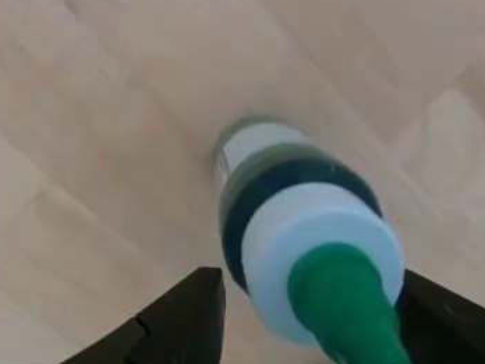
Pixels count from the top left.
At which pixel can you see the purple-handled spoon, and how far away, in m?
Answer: purple-handled spoon not visible
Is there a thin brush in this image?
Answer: nope
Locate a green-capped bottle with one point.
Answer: (297, 219)
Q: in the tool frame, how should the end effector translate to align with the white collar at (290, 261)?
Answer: 0.004 m to the left, 0.019 m up
